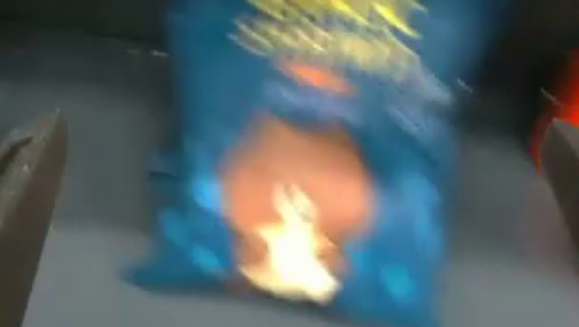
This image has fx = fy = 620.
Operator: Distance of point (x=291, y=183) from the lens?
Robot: about 14.5 in
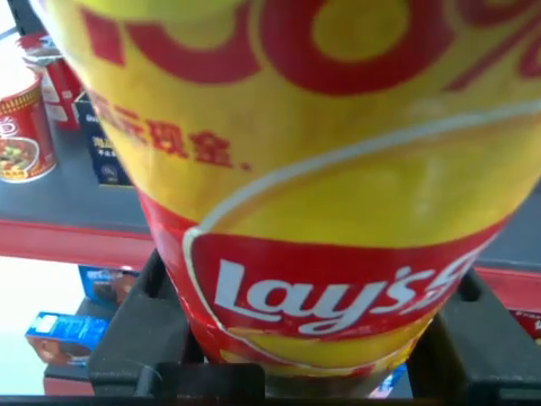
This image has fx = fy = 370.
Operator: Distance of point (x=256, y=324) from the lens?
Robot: about 2.5 in
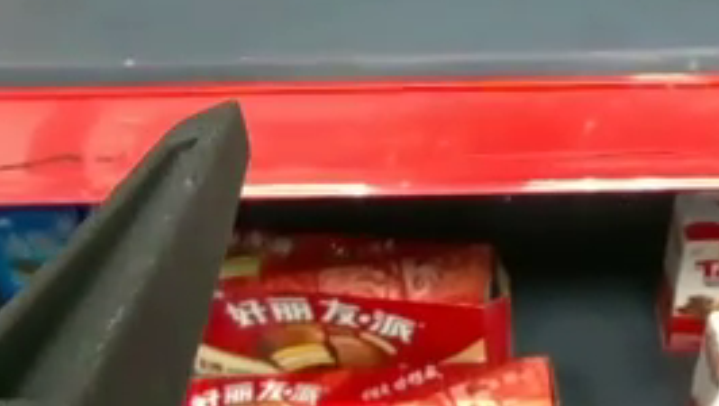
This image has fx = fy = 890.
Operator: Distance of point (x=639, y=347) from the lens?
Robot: about 26.9 in
